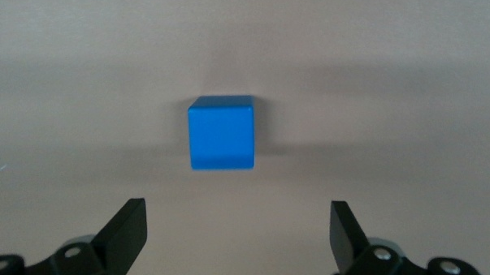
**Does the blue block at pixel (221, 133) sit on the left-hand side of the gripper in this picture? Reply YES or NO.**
YES

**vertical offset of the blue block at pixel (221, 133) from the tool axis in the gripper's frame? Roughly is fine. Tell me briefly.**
Move the gripper 2 cm up.

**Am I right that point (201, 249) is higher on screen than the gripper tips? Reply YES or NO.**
NO.

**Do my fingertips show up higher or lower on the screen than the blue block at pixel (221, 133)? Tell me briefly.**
The fingertips are lower in the image.

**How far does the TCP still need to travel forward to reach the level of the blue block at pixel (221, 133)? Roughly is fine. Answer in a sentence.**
Only counting the approach direction, the blue block at pixel (221, 133) is forward of the fingertip plane by 8 cm.

